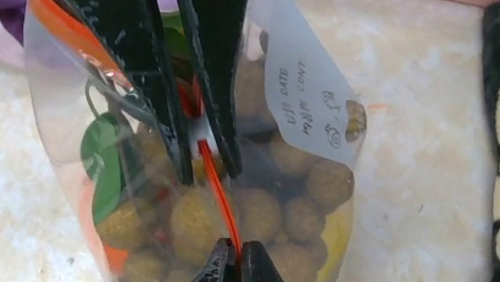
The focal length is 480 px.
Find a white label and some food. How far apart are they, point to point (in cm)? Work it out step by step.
White label: at (307, 90), depth ≈ 19.3 cm
Food: at (305, 219), depth ≈ 19.3 cm
Gap in the image plane ≈ 5.2 cm
Depth gap = 19.3 - 19.3 = 0.0 cm
Straight-line distance = sqrt(gap in the image plane^2 + depth gap^2) = sqrt(5.2^2 + 0.0^2) = 5.2 cm
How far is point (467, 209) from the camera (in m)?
0.39
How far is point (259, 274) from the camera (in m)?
0.11
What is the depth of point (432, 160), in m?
0.40
